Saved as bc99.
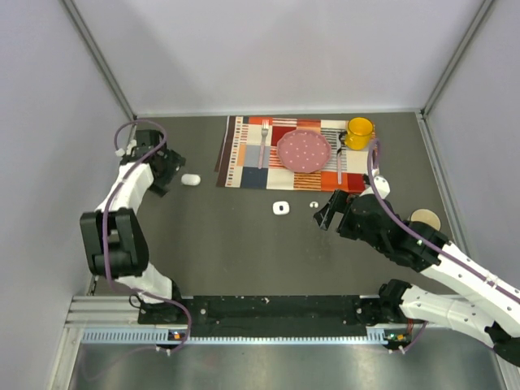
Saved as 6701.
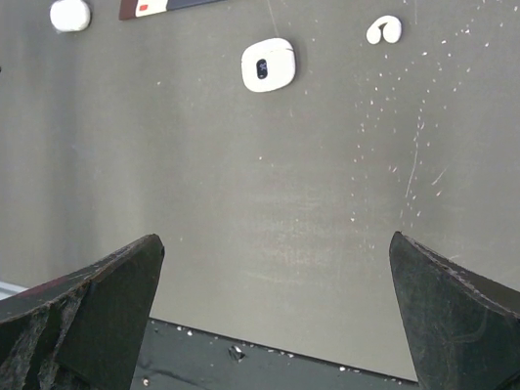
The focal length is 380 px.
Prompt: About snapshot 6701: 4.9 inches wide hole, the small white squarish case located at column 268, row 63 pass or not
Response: yes

